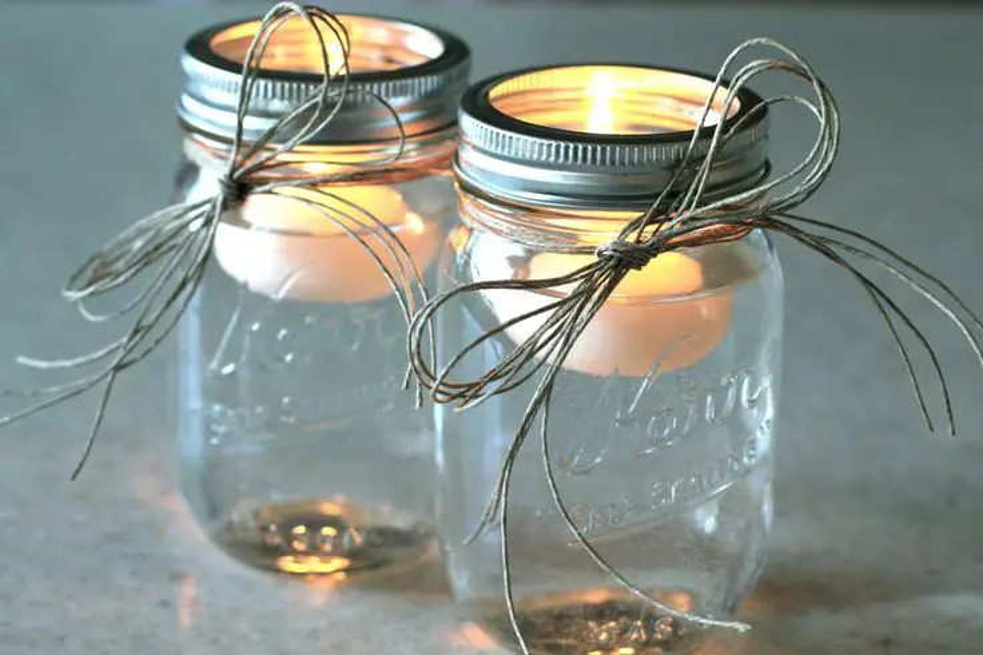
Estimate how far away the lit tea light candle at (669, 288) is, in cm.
59.8
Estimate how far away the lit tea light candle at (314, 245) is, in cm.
64.9
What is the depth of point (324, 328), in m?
0.675
